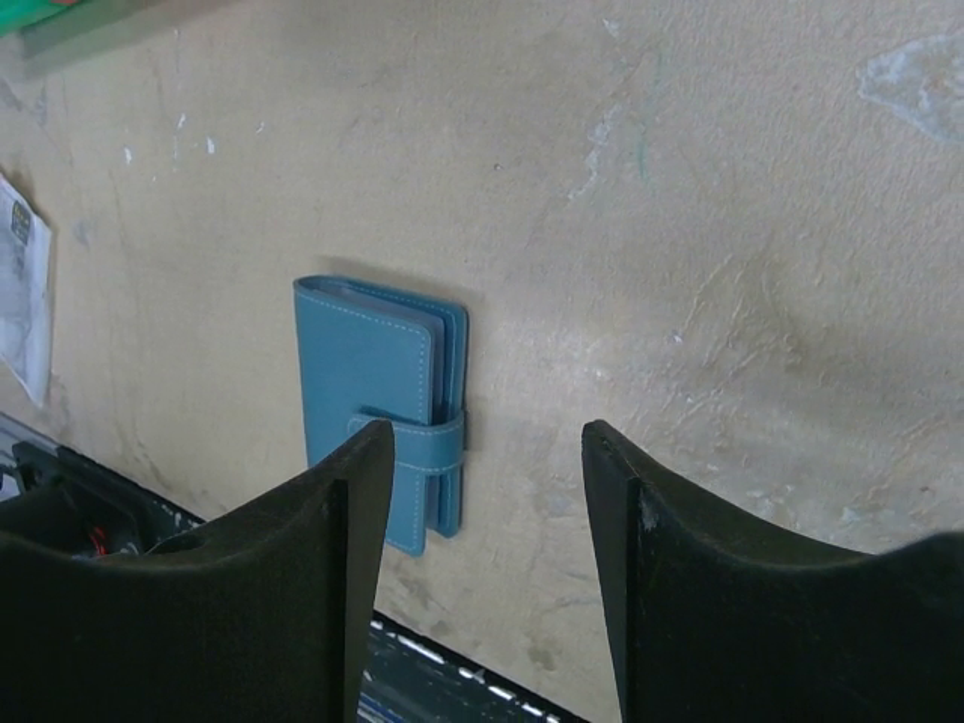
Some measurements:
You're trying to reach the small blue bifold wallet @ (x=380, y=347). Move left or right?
Left
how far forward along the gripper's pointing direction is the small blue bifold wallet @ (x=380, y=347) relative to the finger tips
62 mm
